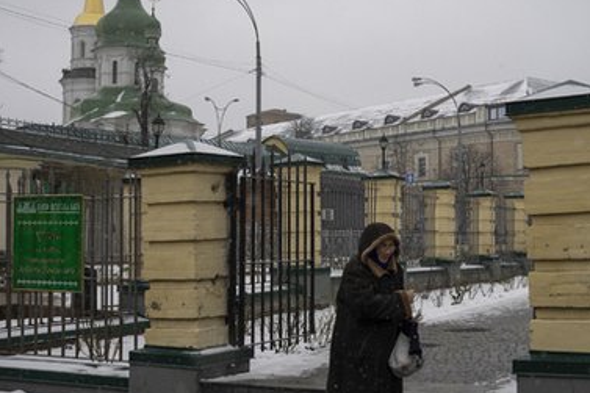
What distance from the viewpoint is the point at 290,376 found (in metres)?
8.43

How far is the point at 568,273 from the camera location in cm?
613

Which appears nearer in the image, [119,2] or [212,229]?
[212,229]

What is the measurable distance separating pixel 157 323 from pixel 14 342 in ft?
12.3

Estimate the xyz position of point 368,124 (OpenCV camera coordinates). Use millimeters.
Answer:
(6989, -6834, 78858)

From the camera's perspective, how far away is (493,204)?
2243 cm

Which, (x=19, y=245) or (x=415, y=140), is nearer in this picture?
(x=19, y=245)

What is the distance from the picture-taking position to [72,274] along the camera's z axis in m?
9.43

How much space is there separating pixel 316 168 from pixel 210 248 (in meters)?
7.27

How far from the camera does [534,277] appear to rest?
20.5 ft

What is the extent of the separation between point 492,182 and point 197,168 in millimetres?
52132

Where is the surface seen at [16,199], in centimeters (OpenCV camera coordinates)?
(-315, 3, 985)

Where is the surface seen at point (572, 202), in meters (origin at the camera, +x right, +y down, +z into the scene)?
(2.09, 0.05, 6.14)

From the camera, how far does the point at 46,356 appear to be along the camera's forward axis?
996cm

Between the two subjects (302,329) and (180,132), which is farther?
(180,132)

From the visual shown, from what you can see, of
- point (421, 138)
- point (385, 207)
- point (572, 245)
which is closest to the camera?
point (572, 245)

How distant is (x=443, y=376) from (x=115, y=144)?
3363 cm

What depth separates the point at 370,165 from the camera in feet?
249

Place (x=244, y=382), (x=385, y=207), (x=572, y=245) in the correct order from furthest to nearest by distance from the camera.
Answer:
(x=385, y=207) > (x=244, y=382) > (x=572, y=245)

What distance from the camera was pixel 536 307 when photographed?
20.7ft

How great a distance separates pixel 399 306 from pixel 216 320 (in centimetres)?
303

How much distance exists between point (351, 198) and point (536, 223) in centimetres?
1297

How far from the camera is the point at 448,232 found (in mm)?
20202
